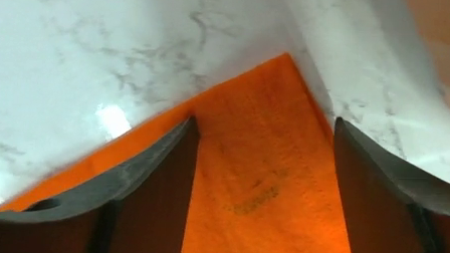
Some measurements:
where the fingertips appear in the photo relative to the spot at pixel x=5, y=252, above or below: above
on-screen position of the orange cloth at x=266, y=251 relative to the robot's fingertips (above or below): below
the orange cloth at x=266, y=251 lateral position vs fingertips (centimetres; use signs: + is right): +0.1
